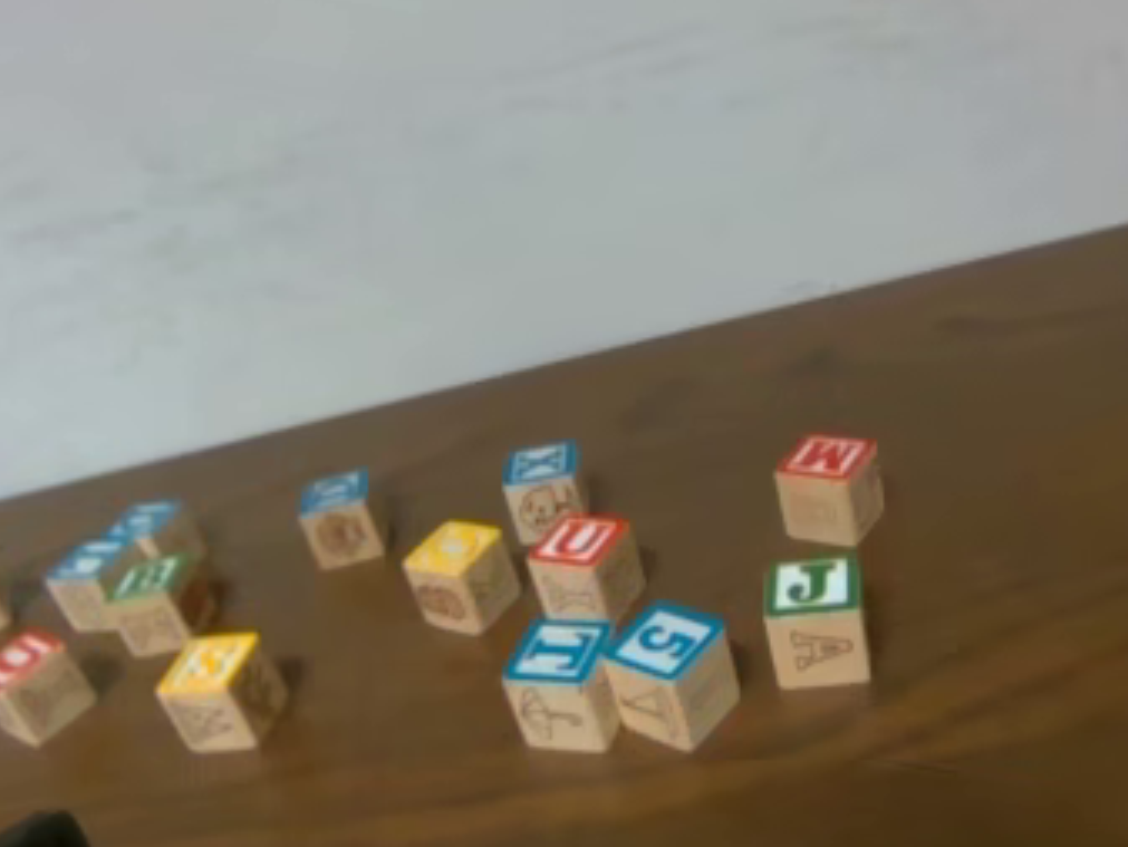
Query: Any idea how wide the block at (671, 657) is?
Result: 3.8 cm
